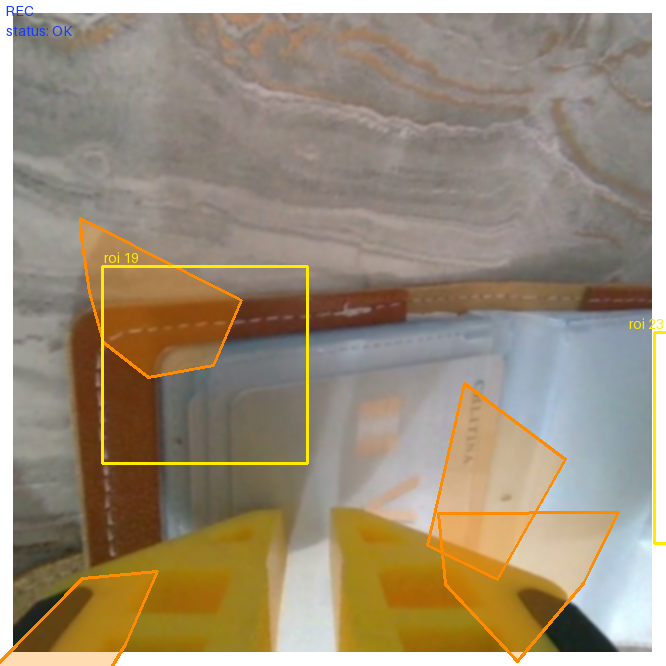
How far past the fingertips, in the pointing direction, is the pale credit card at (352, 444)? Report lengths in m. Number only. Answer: 0.008
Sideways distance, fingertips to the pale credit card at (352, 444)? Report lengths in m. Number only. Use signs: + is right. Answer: 0.009
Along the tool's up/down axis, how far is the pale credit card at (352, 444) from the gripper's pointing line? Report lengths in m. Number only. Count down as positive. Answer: -0.014
